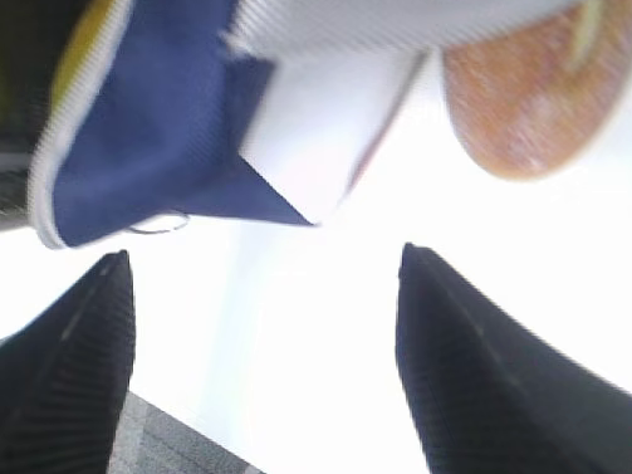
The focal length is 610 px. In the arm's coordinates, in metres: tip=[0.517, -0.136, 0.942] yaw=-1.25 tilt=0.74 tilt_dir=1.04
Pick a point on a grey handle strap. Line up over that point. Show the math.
Grey handle strap: at (293, 11)
Where the gripper would land: (456, 254)
Error right in the image ≈ -0.011 m
Error up in the image ≈ 0.069 m
Image right, in the arm's axes = (cos(yaw), sin(yaw)) = (cos(-1.25), sin(-1.25)) = (0.315, -0.949)
Image up, in the arm's axes = (-sin(yaw), cos(yaw)) = (0.949, 0.315)
Move = error right * image right + error up * image up = -0.011 * (0.315, -0.949) + 0.069 * (0.949, 0.315) = (0.062, 0.032) m
New position = tip + move = (0.517, -0.136) + (0.062, 0.032) = (0.579, -0.104) m
Distance to move = sqrt(0.062^2 + 0.032^2) = 0.070 m
Lined up before moving (within 0.02 m)? 0.070 >= 0.02, so no
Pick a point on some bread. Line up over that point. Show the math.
Bread: at (533, 91)
Where the gripper would land: (456, 254)
Error right in the image ≈ 0.039 m
Error up in the image ≈ 0.054 m
Image right, in the arm's axes = (cos(yaw), sin(yaw)) = (cos(-1.25), sin(-1.25)) = (0.315, -0.949)
Image up, in the arm's axes = (-sin(yaw), cos(yaw)) = (0.949, 0.315)
Move = error right * image right + error up * image up = 0.039 * (0.315, -0.949) + 0.054 * (0.949, 0.315) = (0.064, -0.020) m
New position = tip + move = (0.517, -0.136) + (0.064, -0.020) = (0.581, -0.156) m
Distance to move = sqrt(0.064^2 + (-0.020)^2) = 0.067 m
Lined up before moving (within 0.02 m)? 0.067 >= 0.02, so no
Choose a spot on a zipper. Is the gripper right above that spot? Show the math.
Zipper: at (49, 162)
Where the gripper would land: (456, 254)
Error right in the image ≈ -0.082 m
Error up in the image ≈ 0.032 m
Image right, in the arm's axes = (cos(yaw), sin(yaw)) = (cos(-1.25), sin(-1.25)) = (0.315, -0.949)
Image up, in the arm's axes = (-sin(yaw), cos(yaw)) = (0.949, 0.315)
Move = error right * image right + error up * image up = -0.082 * (0.315, -0.949) + 0.032 * (0.949, 0.315) = (0.005, 0.088) m
New position = tip + move = (0.517, -0.136) + (0.005, 0.088) = (0.522, -0.048) m
Distance to move = sqrt(0.005^2 + 0.088^2) = 0.088 m
Lined up (within 0.02 m)? 0.088 >= 0.02, so no
